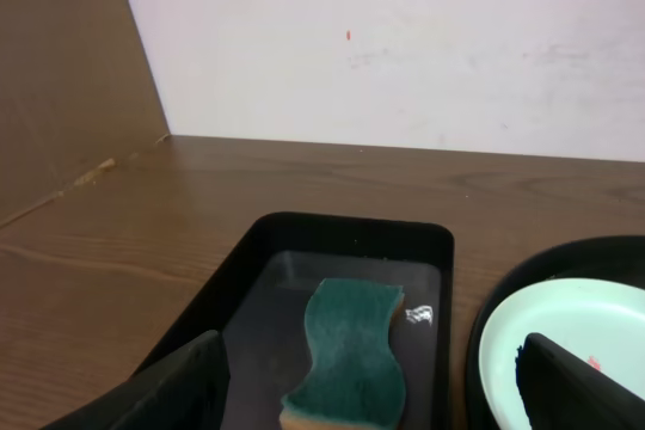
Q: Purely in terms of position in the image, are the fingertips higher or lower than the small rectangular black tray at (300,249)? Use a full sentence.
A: The fingertips are lower in the image.
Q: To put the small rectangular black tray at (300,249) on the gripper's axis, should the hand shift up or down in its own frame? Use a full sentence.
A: To aim directly at the small rectangular black tray at (300,249), the end effector must shift, in its own frame, down.
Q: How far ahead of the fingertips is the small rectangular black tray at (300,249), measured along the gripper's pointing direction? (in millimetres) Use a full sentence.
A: The forward distance from the fingertips along the gripper's pointing direction to the small rectangular black tray at (300,249) is 272 mm.
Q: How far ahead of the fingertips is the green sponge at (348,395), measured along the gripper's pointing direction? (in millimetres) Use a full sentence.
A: The forward distance from the fingertips along the gripper's pointing direction to the green sponge at (348,395) is 89 mm.
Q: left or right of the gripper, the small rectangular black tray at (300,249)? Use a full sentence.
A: With respect to the fingers, the small rectangular black tray at (300,249) is located on the left.
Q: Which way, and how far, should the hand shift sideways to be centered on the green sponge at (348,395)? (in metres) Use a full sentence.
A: Lining my fingers up with the green sponge at (348,395) takes a sideways move of 0.014 m left.
